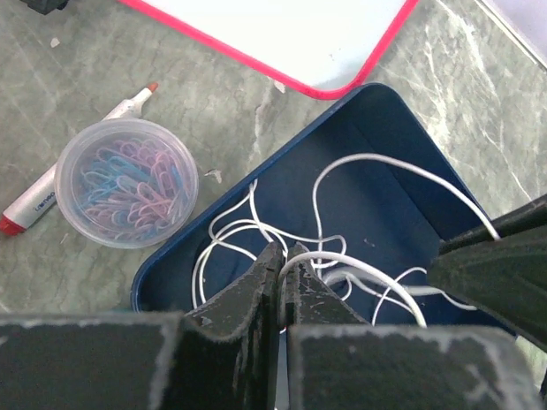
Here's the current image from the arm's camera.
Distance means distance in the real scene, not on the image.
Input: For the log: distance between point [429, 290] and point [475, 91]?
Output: 7.0 in
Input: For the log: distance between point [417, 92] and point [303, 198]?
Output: 5.3 in
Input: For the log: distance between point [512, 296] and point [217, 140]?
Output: 7.1 in
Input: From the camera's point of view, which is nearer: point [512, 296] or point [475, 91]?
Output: Point [512, 296]
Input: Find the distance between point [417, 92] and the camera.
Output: 11.7 in
